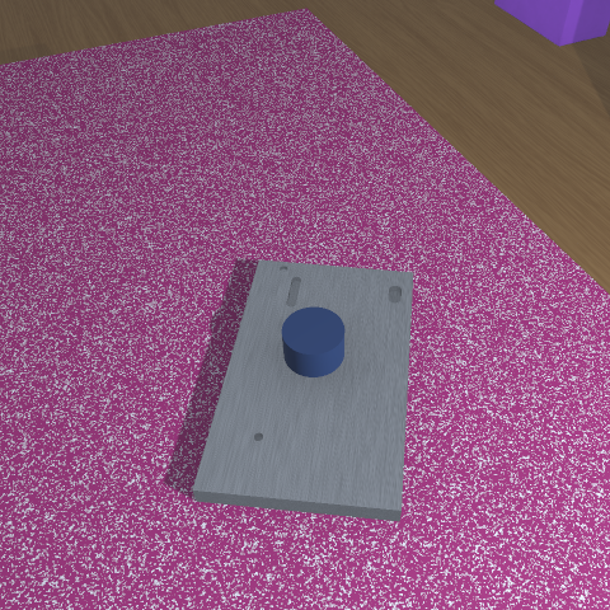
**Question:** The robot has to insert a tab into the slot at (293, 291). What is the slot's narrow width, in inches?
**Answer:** 0.3

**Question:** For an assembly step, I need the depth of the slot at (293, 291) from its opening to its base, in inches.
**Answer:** 0.2

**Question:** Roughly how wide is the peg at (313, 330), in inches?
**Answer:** 1.8

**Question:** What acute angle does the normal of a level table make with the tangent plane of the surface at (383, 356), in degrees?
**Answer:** 90

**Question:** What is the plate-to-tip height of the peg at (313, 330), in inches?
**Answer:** 1.0

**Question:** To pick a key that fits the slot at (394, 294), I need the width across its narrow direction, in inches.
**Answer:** 0.4

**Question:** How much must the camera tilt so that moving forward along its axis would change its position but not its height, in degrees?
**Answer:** 47

